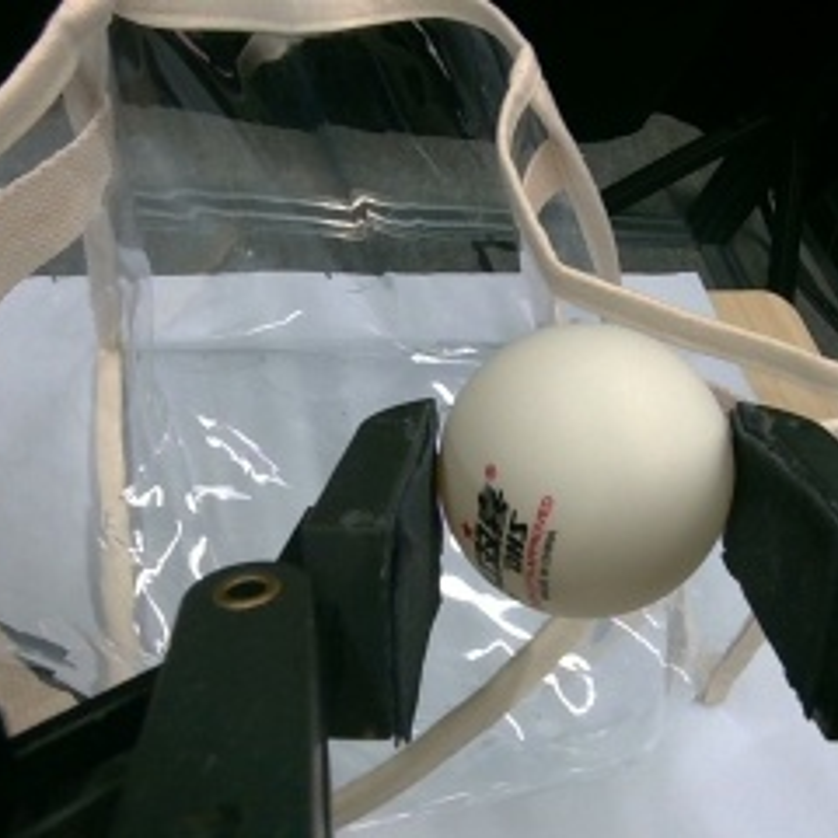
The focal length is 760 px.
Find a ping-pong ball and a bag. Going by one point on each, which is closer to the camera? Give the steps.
Ping-pong ball: at (588, 459), depth ≈ 8.4 cm
Bag: at (75, 410), depth ≈ 32.6 cm
Comparison: 8.4 < 32.6
Closer: ping-pong ball
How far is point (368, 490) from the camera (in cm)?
7.8
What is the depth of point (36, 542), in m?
0.295
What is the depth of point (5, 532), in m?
0.294
